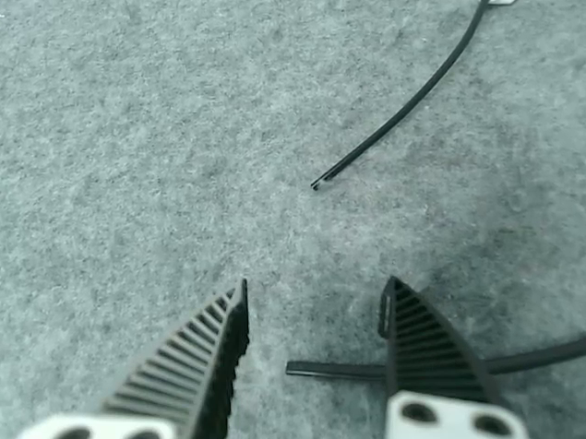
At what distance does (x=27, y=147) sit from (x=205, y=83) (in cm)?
11.3

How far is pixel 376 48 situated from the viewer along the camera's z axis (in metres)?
0.22

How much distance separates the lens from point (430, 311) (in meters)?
0.10

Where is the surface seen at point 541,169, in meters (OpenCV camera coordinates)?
(0.103, -0.021, 0.173)

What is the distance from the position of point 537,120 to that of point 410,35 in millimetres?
77

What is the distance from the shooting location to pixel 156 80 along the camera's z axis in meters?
0.24

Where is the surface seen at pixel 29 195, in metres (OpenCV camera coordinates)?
(-0.145, -0.013, 0.229)

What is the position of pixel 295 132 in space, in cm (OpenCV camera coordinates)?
(0.1, -4.3, 20.7)

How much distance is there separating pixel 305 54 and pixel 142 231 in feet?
0.41

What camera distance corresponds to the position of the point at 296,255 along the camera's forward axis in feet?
0.59

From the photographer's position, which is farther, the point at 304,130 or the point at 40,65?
the point at 40,65

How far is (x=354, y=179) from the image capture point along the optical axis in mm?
190

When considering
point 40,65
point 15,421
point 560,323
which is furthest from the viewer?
point 40,65

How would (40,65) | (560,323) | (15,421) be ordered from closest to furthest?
(560,323)
(15,421)
(40,65)

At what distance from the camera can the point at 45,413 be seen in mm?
177

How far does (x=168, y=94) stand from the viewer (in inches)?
9.32

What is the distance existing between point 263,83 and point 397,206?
101mm

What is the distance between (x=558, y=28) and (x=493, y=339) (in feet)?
0.51

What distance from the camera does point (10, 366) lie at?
190 millimetres

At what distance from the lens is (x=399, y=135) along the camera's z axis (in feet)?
0.64

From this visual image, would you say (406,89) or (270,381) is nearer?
(270,381)

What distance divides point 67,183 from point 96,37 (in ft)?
0.36

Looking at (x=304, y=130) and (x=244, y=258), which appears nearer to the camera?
(x=244, y=258)
